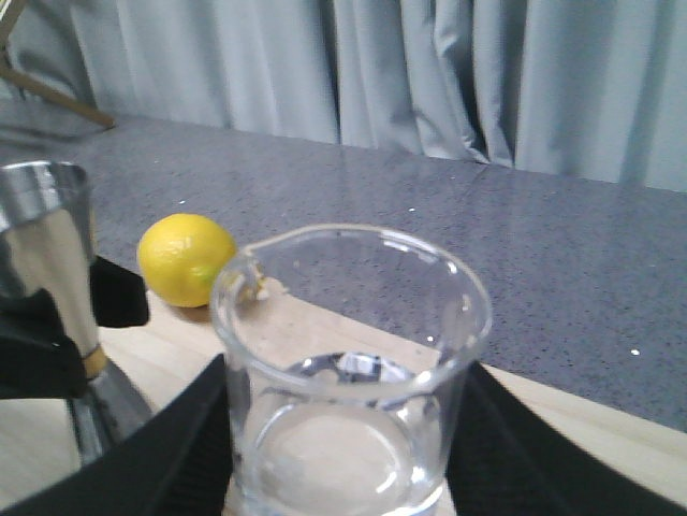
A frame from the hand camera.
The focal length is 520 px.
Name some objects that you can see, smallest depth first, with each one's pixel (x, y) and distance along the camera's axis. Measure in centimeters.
yellow lemon: [180, 256], 34.0 cm
gray curtain: [584, 88], 52.8 cm

